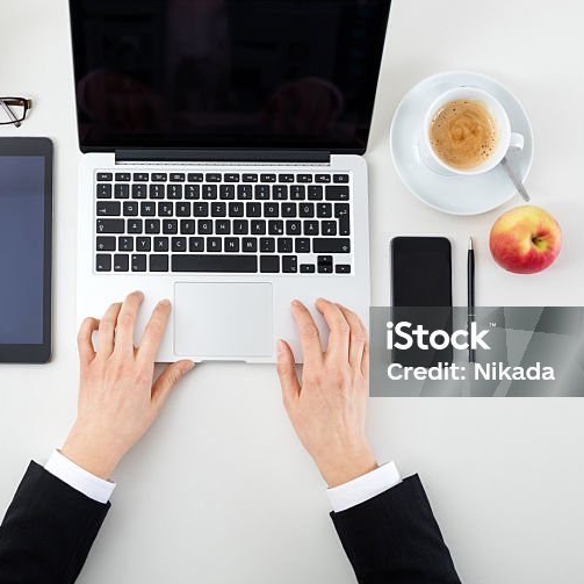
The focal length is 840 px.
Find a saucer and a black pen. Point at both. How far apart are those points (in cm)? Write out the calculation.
Saucer: pixel (444, 180), depth ~ 91.1 cm
Black pen: pixel (470, 300), depth ~ 90.4 cm
Difference in the image plane ~ 13.2 cm
Depth difference = 91.1 - 90.4 = 0.7 cm
Straight-line distance = sqrt(difference in the image plane**2 + depth difference**2) = sqrt(13.2**2 + 0.7**2) = 13.2 cm
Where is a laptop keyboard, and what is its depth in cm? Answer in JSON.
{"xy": [222, 221], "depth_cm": 89.6}
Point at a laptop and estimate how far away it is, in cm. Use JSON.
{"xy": [225, 157], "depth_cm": 90.0}
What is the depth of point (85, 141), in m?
0.889
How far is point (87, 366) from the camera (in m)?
0.874
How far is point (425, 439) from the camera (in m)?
0.890
